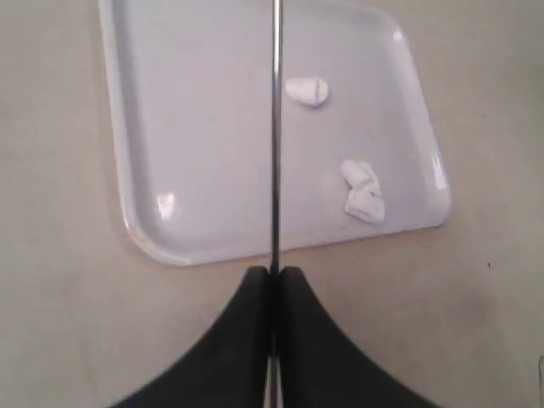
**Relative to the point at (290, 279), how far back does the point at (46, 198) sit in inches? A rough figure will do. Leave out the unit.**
3

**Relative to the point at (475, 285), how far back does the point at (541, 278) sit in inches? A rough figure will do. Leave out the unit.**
2

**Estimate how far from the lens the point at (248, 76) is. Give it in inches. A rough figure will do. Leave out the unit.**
11

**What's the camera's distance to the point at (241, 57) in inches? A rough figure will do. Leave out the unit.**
11

